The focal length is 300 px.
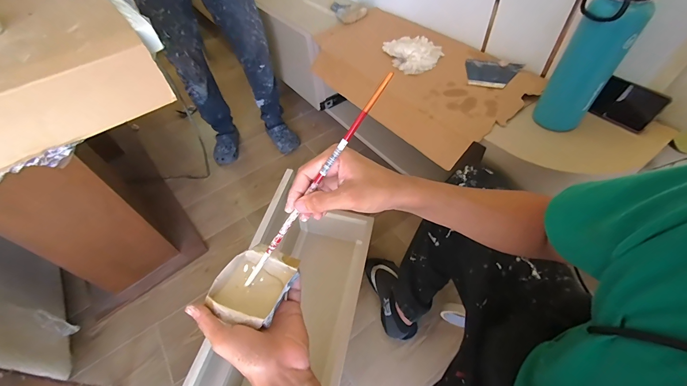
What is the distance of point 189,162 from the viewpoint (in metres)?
1.50

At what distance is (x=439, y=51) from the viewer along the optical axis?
82.3 centimetres

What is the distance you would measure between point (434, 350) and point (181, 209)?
3.390 feet

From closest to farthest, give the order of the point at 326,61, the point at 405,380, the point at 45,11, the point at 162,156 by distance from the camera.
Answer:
the point at 45,11 < the point at 405,380 < the point at 326,61 < the point at 162,156

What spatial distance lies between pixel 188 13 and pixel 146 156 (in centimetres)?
71.6

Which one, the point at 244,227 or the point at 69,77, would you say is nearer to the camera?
the point at 69,77

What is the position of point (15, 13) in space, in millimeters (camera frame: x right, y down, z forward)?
(-563, -309, 514)

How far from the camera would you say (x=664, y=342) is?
7.67 inches

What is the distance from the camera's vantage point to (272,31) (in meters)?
1.17

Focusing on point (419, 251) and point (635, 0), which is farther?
point (419, 251)

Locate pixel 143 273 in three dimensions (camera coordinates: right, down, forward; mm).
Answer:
(-669, 268, 997)

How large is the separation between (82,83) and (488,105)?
2.450 ft

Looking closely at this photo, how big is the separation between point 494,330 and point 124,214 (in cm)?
96.7

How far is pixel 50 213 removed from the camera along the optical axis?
0.73 meters

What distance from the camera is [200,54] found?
106.0 cm

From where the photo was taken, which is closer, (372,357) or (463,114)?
(463,114)

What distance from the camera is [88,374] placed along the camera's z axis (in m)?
0.84

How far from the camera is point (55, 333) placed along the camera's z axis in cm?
81.5

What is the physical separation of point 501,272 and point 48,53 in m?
0.79

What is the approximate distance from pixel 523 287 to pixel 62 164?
32.72 inches

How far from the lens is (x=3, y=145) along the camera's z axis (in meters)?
0.38

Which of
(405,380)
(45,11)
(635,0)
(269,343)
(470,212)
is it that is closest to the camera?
(269,343)

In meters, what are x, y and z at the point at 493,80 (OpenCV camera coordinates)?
(0.371, -0.279, 0.741)
